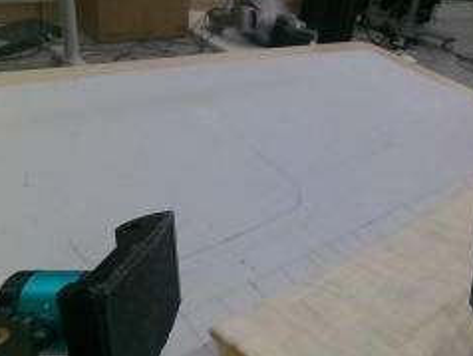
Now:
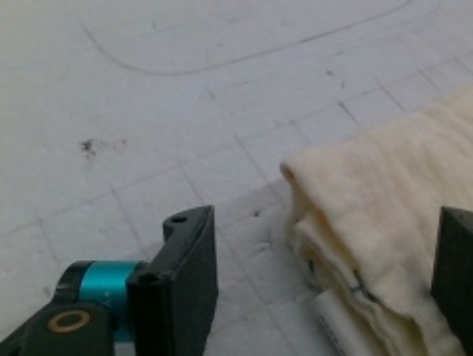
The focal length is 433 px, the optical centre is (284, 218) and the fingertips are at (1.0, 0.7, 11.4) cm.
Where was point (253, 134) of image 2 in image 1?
[192, 310]
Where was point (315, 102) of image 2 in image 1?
[233, 283]
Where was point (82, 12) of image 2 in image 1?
[70, 234]
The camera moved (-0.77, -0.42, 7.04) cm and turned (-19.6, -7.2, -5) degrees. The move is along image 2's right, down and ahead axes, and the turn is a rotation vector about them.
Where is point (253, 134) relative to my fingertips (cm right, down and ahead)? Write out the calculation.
In image 1: (192, 310)
Lens distortion: small
Without the rotation = (192, 310) rotated by (19.6, 7.2, 5) degrees = (248, 154)
Parallax in y = 154 − 134 = 20 px
Pixels from centre = 154 − 218 = -64 px
Depth = (focal length × move down − pixels from centre × move ahead) / parallax = (433 × (-0.42) − (-64) × 7.04) / 20 = (-181.86 − (-450.56)) / 20 = 268.7 / 20 = 13.4 cm
Right of the camera = (x − centre x) × depth / focal length = (253 − 284) × 13.4 / 433 = -1.0 cm
Down from the camera = (y − centre y) × depth / focal length = (134 − 218) × 13.4 / 433 = -2.6 cm
Offset = (right, down, depth) − fingertips = (-1.0, -2.6, 13.4) − (1.0, 0.7, 11.4) = (-2.0, -3.3, 2.0) cm
Between the fingers? no
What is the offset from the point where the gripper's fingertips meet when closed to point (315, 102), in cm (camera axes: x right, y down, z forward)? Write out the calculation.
In image 1: (233, 283)
Lens distortion: small
Without the rotation = (233, 283) rotated by (19.6, 7.2, 5) degrees = (289, 131)
Parallax in y = 131 − 102 = 29 px
Pixels from centre = 131 − 218 = -87 px
Depth = (focal length × move down − pixels from centre × move ahead) / parallax = (433 × (-0.42) − (-87) × 7.04) / 29 = (-181.86 − (-612.48)) / 29 = 430.62 / 29 = 14.8 cm
Right of the camera = (x − centre x) × depth / focal length = (315 − 284) × 14.8 / 433 = 1.1 cm
Down from the camera = (y − centre y) × depth / focal length = (102 − 218) × 14.8 / 433 = -4.0 cm
Offset = (right, down, depth) − fingertips = (1.1, -4.0, 14.8) − (1.0, 0.7, 11.4) = (0.1, -4.7, 3.4) cm
Between the fingers? no
